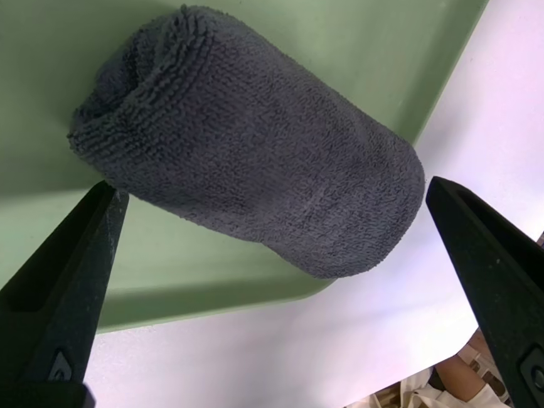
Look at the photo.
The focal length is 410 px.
What depth does the camera see the towel at 251,166 at (mm)? Answer in JSON.
Answer:
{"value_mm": 95}
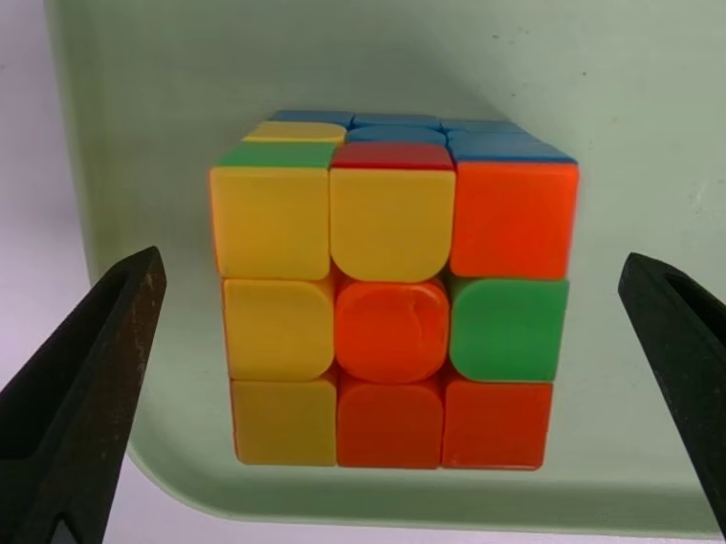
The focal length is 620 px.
What depth does the camera see the puzzle cube at 390,325 at (mm)? Answer in JSON.
Answer:
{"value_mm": 101}
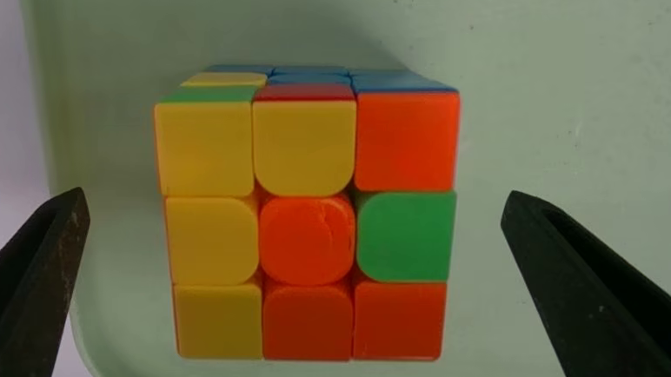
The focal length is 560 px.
What depth does the camera see the point at 395,221 at (mm)? Answer in JSON.
Answer:
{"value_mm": 110}
